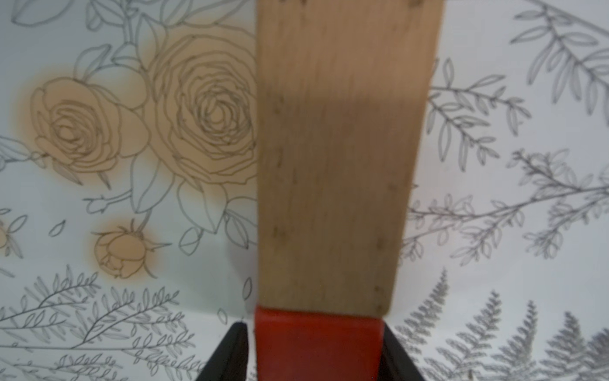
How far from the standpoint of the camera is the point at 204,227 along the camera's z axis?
0.094 metres

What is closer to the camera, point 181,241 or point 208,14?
point 208,14

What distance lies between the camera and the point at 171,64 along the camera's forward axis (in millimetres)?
76

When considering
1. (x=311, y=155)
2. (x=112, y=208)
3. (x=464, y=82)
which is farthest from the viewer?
(x=112, y=208)

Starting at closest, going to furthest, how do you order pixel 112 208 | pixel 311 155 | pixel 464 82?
pixel 311 155, pixel 464 82, pixel 112 208

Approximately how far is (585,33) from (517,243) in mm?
54

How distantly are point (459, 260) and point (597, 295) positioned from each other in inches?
1.79

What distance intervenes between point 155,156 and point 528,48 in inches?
4.01

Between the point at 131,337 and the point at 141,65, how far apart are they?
94 millimetres

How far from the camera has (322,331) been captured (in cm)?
6.8

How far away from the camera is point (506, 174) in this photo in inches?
3.22

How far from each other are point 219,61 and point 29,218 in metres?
0.082

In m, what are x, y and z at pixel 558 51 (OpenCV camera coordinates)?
(0.061, -0.032, 0.069)

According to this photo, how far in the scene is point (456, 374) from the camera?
11.2cm

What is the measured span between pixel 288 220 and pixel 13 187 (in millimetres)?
96

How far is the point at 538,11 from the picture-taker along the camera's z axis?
6.6cm

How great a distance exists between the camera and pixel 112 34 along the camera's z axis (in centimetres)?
7.3

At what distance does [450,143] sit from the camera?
3.12 inches

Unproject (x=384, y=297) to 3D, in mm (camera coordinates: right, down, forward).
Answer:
(17, 21, 63)

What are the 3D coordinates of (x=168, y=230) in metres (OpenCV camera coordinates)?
(-0.043, 0.012, 0.095)

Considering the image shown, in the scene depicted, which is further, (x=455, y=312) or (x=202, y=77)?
(x=455, y=312)

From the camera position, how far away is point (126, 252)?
0.100 metres

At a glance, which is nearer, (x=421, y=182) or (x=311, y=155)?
(x=311, y=155)
